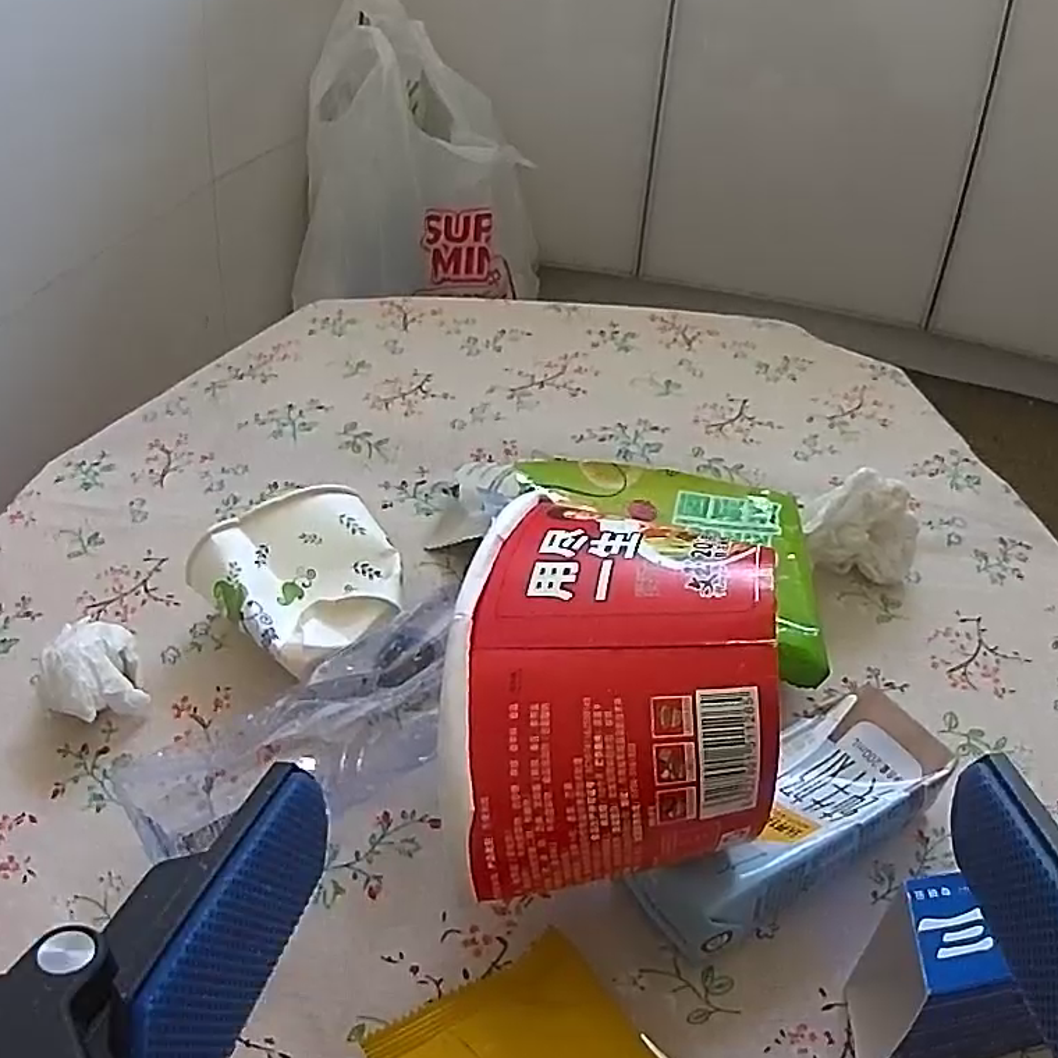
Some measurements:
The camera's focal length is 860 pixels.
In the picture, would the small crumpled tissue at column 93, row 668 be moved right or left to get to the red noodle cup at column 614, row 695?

Right

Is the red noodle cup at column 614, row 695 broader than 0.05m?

Yes

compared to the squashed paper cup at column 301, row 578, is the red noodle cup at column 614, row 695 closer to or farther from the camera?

Closer

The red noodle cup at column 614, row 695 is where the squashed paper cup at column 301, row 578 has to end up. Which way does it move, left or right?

Right

